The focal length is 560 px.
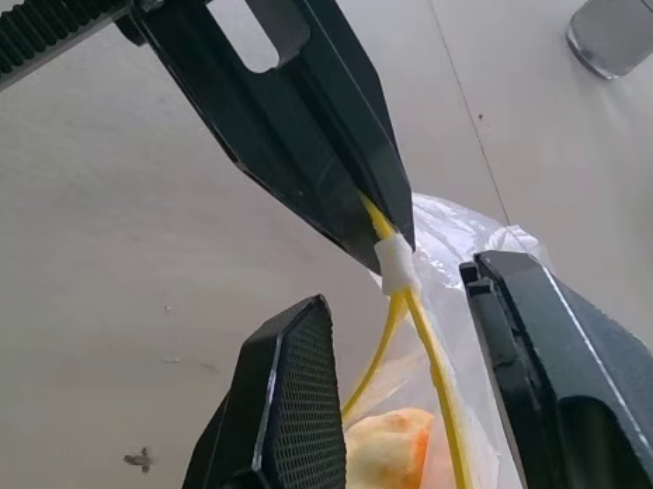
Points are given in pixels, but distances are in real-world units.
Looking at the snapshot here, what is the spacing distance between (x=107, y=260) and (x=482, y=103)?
0.27 meters

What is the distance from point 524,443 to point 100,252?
6.35 inches

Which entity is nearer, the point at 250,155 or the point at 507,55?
the point at 250,155

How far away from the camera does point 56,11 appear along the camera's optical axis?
10.6 centimetres

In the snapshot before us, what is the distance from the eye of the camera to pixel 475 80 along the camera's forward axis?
37.7cm

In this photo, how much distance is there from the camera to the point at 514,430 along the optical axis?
63mm

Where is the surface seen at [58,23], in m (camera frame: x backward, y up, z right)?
(-0.107, 0.042, -0.051)

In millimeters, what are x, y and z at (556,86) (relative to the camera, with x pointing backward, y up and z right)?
(-439, 127, 185)

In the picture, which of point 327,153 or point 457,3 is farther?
point 457,3

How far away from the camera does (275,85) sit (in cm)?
11.4

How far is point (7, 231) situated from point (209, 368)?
0.256ft

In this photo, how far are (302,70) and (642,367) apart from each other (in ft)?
0.27

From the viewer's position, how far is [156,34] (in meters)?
0.11

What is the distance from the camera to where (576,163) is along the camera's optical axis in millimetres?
401

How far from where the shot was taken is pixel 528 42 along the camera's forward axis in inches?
17.54

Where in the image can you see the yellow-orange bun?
[382, 471]

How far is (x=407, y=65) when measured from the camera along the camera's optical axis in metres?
0.34

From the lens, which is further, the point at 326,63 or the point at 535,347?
the point at 326,63
